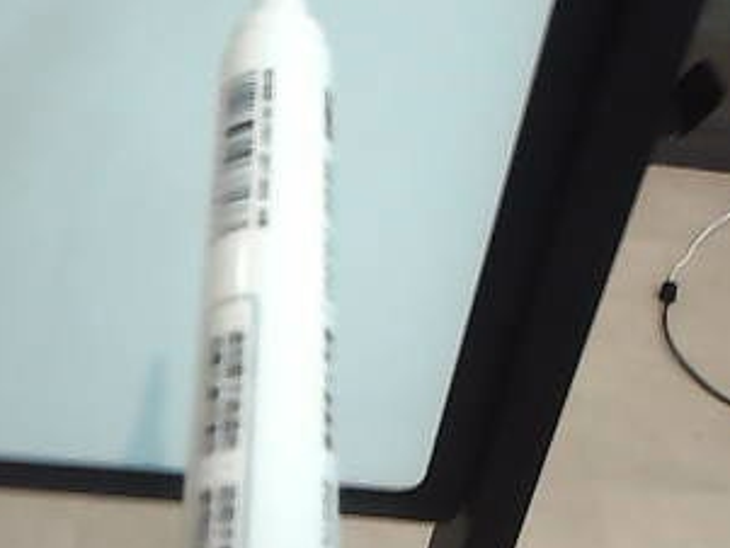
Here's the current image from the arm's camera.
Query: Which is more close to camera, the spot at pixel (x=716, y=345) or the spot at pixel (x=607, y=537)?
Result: The spot at pixel (x=607, y=537) is in front.
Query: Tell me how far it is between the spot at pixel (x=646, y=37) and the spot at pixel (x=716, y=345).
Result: approx 160.0 cm
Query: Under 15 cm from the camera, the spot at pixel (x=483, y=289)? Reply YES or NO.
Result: NO
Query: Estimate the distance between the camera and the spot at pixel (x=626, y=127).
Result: It's 31.4 cm away.
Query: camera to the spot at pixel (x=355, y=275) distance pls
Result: Around 36.1 cm.
